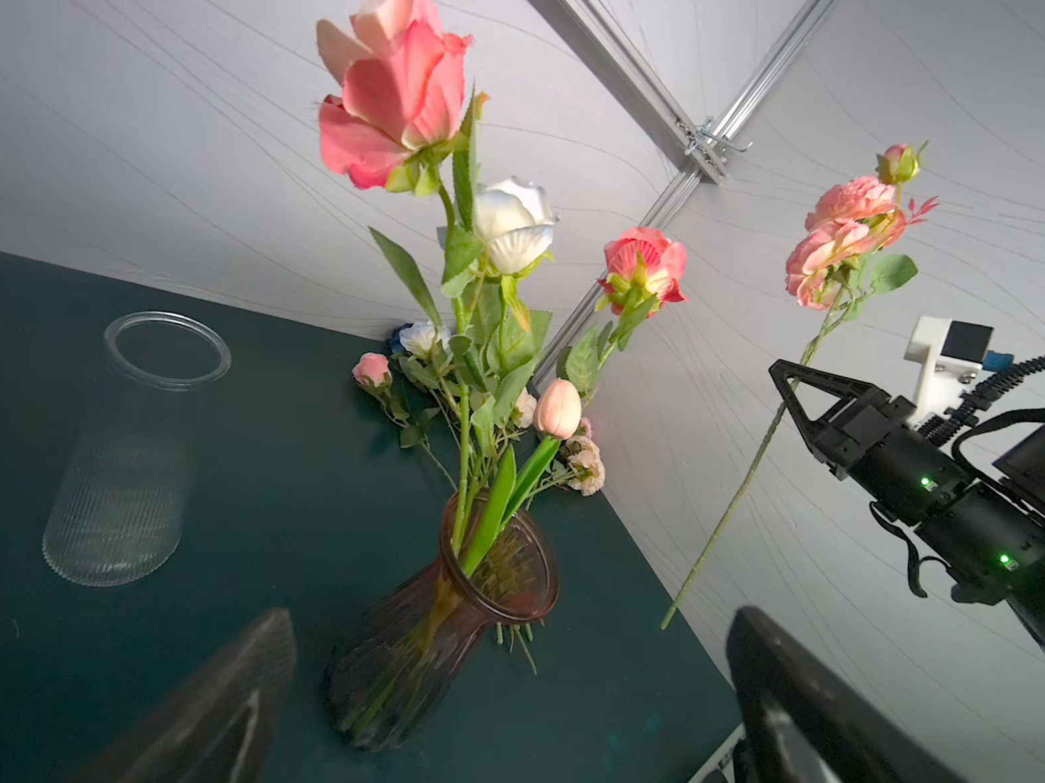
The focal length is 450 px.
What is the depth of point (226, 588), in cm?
39.2
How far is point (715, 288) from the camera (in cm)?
86.9
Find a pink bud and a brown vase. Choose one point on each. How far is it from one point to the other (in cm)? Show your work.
Pink bud: at (557, 415), depth ≈ 32.6 cm
Brown vase: at (389, 678), depth ≈ 33.3 cm
Offset in the image plane ≈ 22.1 cm
Depth offset = 33.3 - 32.6 = 0.7 cm
Straight-line distance = √(offset in the image plane² + depth offset²) = √(22.1² + 0.7²) = 22.1 cm
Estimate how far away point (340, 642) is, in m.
0.414
